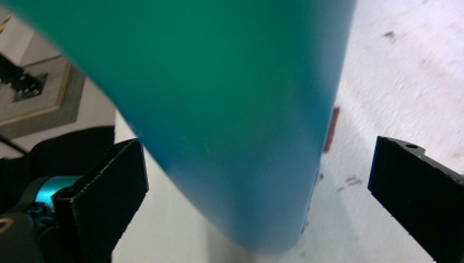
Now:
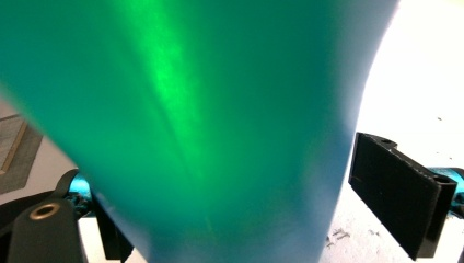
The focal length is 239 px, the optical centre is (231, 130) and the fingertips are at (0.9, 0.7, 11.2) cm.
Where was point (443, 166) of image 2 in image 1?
out of view
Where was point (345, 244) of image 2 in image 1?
[355, 190]
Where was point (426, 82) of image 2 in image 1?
out of view
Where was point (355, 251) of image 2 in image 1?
[364, 196]
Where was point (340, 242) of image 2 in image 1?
[352, 188]
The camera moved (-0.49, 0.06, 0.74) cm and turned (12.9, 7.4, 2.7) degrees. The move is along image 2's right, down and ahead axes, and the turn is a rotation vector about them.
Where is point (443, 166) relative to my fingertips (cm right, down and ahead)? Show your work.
Match in image 1: out of view, so can't triangulate
Depth by eye ≈ 16.3 cm
Right of the camera ≈ 14.6 cm
Down from the camera ≈ 2.4 cm
Offset = (right, down, depth) − fingertips = (14.6, 2.4, 16.3) − (0.9, 0.7, 11.2) = (13.7, 1.7, 5.1) cm
Between the fingers? no
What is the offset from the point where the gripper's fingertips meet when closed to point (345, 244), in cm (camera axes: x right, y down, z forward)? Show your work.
Match in image 1: (355, 190)
Lens distortion: small
Without the rotation = (355, 190) rotated by (-12.9, -7.4, -2.7) degrees = (330, 241)
Disparity in x = 330 − 345 = -15 px
Pixels from centre = 330 − 231 = 99 px
Depth = (focal length × move right − pixels from centre × move ahead) / disparity = (239 × (-0.49) − 99 × 0.74) / (-15) = (-117.11 − 73.26) / (-15) = -190.37 / (-15) = 12.7 cm
Right of the camera = (x − centre x) × depth / focal length = (345 − 231) × 12.7 / 239 = 6.1 cm
Down from the camera = (y − centre y) × depth / focal length = (244 − 130) × 12.7 / 239 = 6.1 cm
Offset = (right, down, depth) − fingertips = (6.1, 6.1, 12.7) − (0.9, 0.7, 11.2) = (5.2, 5.4, 1.5) cm
Between the fingers? no
